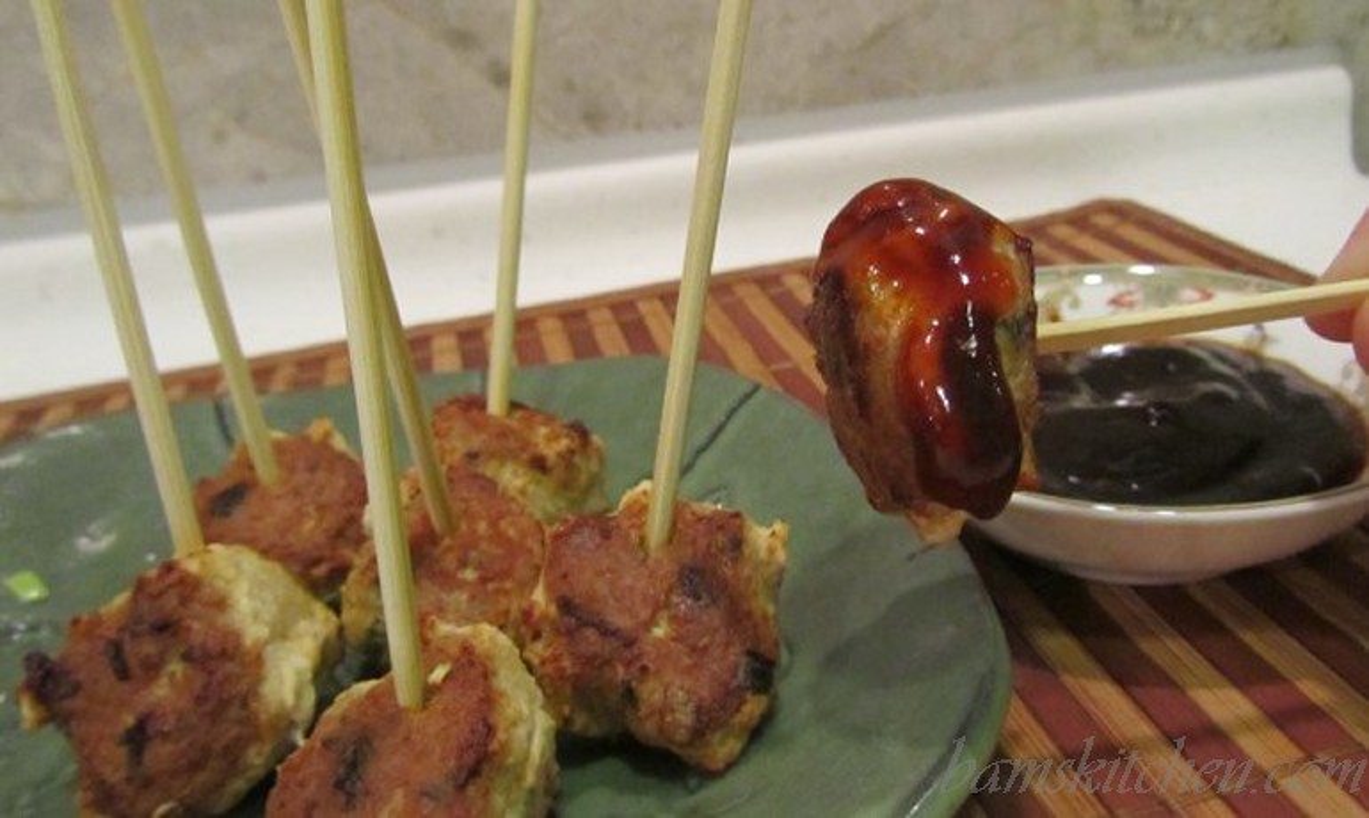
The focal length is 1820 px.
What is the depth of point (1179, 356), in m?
0.303
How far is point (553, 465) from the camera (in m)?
0.277
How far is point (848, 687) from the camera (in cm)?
25.2
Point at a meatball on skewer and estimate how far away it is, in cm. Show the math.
Location: (928, 351)
Edges: (904, 180), (953, 536)
Size in pixels = √((953 − 904)² + (536 − 180)²) = 359 px
Physical size ≈ 4.3 cm
Distance from the camera = focal length × physical size ÷ size in pixels = 1820 × 4.3 ÷ 359 = 21.8 cm
